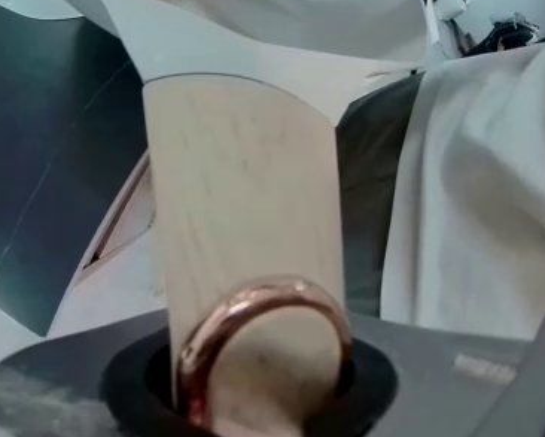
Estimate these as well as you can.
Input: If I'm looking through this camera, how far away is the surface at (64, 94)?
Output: 9.6 centimetres
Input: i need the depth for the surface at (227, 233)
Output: 6.3 centimetres
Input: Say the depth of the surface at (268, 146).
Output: 6.8 centimetres
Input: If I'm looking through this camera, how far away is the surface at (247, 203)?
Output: 6.5 centimetres
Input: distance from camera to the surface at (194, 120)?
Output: 6.1 centimetres
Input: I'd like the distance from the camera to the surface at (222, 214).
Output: 6.3 centimetres
